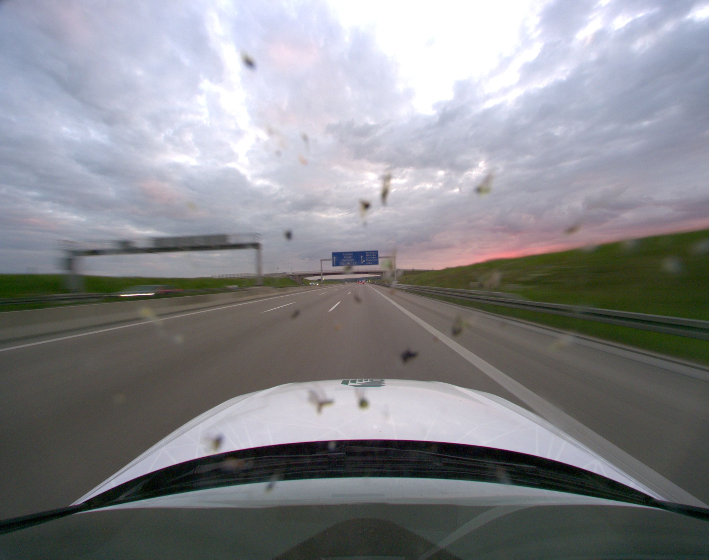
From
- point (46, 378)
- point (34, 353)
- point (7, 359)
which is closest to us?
point (46, 378)

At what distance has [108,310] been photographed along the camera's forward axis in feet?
35.2

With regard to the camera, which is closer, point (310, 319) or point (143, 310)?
point (310, 319)

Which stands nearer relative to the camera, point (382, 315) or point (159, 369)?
point (159, 369)

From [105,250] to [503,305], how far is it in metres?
38.5

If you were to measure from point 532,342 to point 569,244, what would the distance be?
14123 mm

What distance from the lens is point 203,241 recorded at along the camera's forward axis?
29.6 meters

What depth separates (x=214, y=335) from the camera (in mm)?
7836

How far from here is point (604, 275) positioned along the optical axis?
11564 mm

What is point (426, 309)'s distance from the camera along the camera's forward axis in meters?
13.8

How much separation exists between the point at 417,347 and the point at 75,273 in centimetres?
3978

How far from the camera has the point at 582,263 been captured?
13.8 m

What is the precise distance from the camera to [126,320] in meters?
11.3

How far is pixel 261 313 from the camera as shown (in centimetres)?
1329

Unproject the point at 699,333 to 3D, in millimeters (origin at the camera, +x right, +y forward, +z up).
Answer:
(5523, 4306, -884)

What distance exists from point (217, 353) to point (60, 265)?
1423 inches

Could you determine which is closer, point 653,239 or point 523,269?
point 653,239

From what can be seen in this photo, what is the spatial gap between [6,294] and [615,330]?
141 feet

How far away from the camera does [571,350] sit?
5579 millimetres

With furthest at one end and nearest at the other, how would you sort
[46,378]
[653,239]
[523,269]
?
[523,269] > [653,239] > [46,378]

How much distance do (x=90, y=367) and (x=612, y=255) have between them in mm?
18778

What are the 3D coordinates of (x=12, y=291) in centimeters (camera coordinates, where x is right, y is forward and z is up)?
(-3288, 2514, -123)

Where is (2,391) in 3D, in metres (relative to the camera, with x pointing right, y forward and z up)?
(-5.29, 3.93, -1.66)
